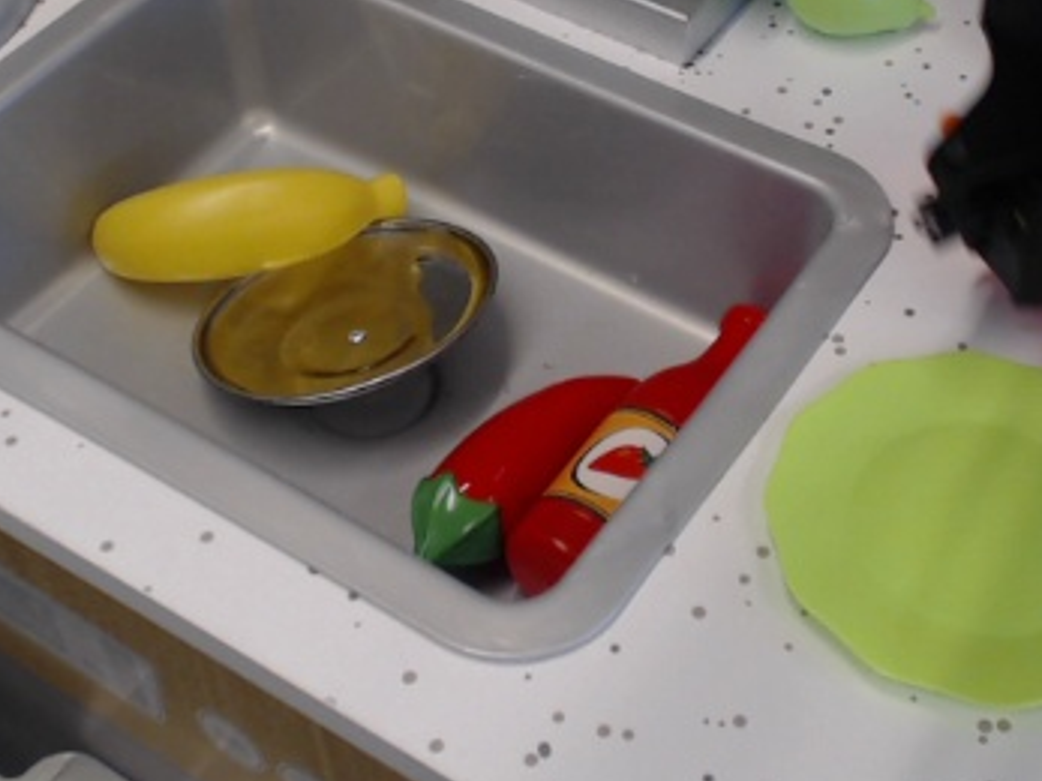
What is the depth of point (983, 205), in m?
0.423
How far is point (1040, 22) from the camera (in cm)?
41.6
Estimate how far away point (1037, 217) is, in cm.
42.0
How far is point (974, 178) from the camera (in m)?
0.406
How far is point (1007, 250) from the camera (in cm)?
45.8
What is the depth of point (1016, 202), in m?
0.424
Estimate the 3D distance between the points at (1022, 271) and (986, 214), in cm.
2.4
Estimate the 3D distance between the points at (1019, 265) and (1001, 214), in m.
0.017
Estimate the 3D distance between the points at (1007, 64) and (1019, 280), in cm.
5.6
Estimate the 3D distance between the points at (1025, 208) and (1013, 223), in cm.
0.9
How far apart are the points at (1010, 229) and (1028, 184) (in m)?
0.016
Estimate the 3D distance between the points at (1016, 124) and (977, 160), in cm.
1.4
